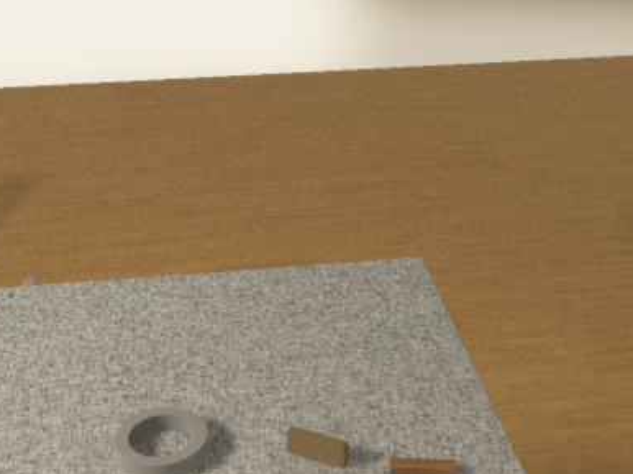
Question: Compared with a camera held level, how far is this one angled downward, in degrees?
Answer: 27 deg

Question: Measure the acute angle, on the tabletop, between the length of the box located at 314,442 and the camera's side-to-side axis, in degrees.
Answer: 25 deg

